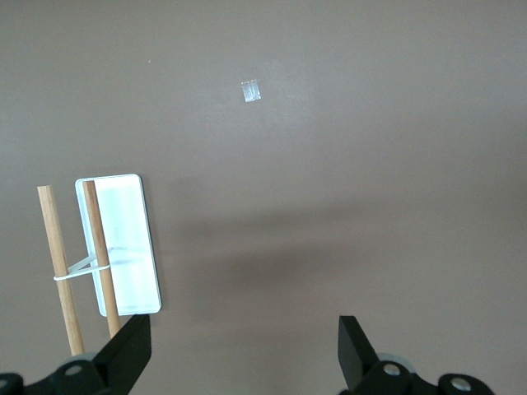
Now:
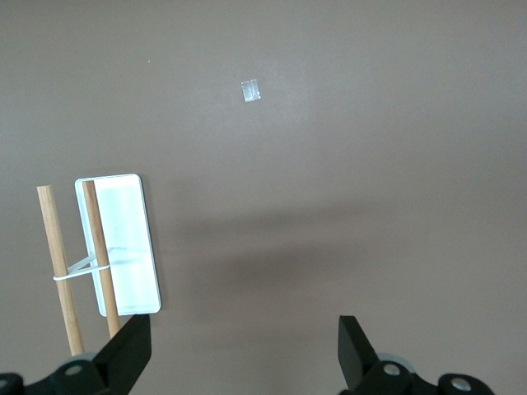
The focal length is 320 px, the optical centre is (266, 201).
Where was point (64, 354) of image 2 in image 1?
[64, 354]
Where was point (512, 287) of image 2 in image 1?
[512, 287]
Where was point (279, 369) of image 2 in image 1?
[279, 369]
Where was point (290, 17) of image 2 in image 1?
[290, 18]
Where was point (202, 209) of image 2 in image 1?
[202, 209]
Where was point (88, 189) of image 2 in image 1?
[88, 189]
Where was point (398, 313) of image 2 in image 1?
[399, 313]
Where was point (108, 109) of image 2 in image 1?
[108, 109]
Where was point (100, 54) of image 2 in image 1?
[101, 54]
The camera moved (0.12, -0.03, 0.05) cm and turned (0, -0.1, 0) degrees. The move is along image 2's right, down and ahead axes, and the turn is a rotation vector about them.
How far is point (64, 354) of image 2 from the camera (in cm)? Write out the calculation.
Match in image 1: (64, 354)
Lens distortion: small
With the camera's turn undone = (64, 354) rotated by (0, 0.1, 0) degrees = (65, 354)
Shift in x = 65 - 64 = 1 px, too small to triangulate
Estimated depth: about 57.3 cm
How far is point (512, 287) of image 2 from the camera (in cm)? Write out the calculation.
Match in image 1: (512, 287)
Lens distortion: small
With the camera's turn undone = (512, 287) rotated by (0, 0.1, 0) degrees = (513, 287)
Shift in x = 513 - 512 = 1 px, too small to triangulate
Estimated depth: about 54.2 cm
